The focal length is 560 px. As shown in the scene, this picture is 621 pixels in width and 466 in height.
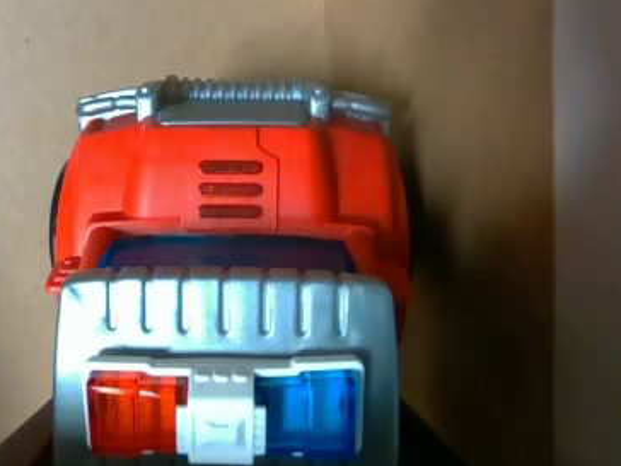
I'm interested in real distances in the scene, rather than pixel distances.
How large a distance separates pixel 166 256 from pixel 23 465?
31mm

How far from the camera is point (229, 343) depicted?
6.4 cm

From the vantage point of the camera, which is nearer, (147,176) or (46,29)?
(147,176)

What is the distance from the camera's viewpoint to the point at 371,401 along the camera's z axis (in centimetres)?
6.6

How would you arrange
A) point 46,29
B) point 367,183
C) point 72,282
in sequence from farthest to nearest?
point 46,29 > point 367,183 > point 72,282

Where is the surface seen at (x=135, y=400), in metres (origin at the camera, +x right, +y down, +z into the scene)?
(-0.020, 0.019, 0.060)

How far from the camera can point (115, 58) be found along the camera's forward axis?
0.132 m

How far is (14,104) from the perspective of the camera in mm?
129

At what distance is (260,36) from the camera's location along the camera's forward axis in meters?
0.138

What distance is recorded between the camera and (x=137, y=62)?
0.133 metres

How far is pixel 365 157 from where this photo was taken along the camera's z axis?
0.083 meters

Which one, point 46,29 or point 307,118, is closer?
point 307,118

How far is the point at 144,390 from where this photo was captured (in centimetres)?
6.0

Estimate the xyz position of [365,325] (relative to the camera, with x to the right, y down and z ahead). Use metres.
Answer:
(0.006, 0.011, 0.066)

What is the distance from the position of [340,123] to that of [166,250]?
0.033 m

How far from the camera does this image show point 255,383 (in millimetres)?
62

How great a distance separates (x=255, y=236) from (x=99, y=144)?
0.027m

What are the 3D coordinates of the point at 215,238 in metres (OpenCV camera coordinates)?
(-0.013, 0.001, 0.075)

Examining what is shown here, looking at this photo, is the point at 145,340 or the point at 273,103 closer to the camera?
the point at 145,340

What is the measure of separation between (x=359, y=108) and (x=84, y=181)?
0.141ft

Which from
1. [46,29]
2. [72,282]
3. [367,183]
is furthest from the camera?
[46,29]
